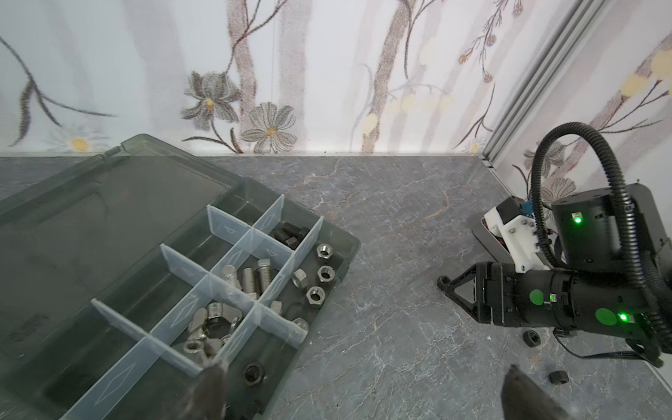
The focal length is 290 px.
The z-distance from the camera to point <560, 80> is 0.613m.
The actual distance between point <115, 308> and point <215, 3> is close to 0.379m.
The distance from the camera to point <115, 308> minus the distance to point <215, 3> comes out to -0.096m.
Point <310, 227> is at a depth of 0.432m.
